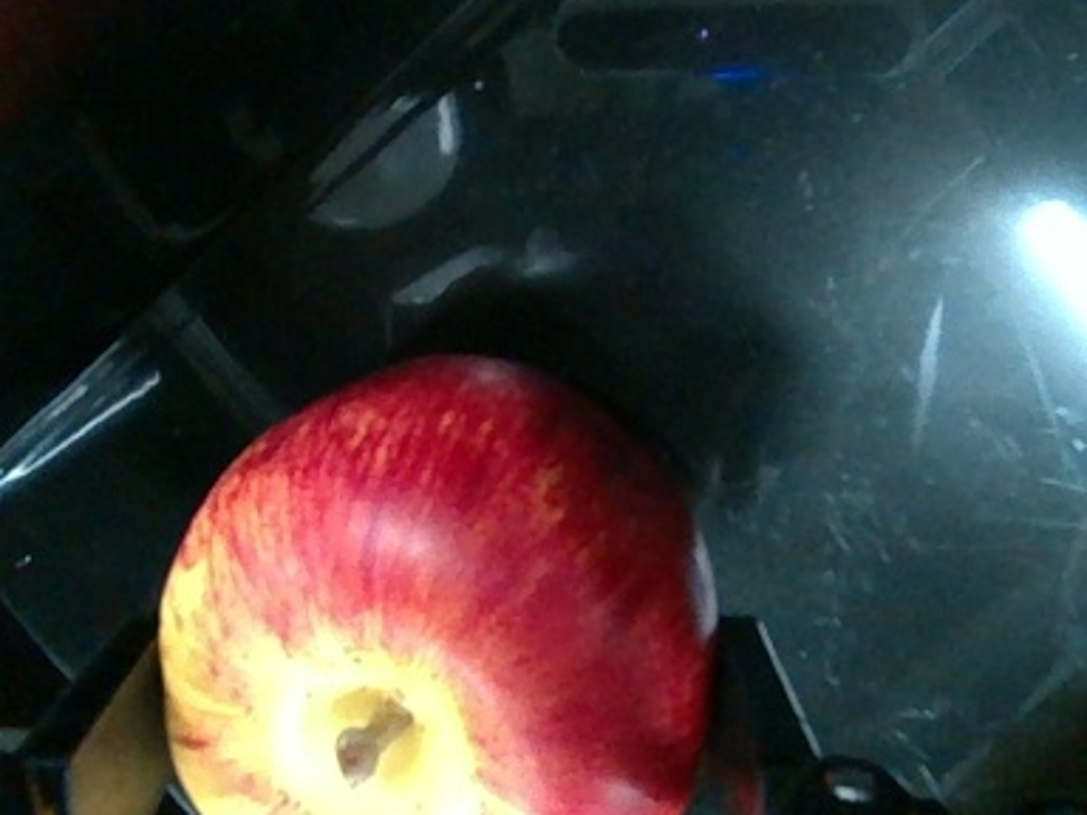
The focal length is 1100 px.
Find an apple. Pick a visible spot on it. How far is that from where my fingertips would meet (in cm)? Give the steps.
Where the fingertips would meet: at (441, 704), depth ≈ 16.4 cm
Apple: at (431, 717), depth ≈ 12.5 cm
Ahead = object depth − fingertip depth = 12.5 − 16.4 = -3.9 cm
Right of the fingertips ≈ 0.1 cm
Down from the fingertips ≈ -1.3 cm
Straight-line distance = √(ahead² + right² + down²) = √((-3.9)² + 0.1² + (-1.3)²) = 4.1 cm
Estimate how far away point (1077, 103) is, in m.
0.15
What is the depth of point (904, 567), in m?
0.17
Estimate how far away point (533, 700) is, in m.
0.12
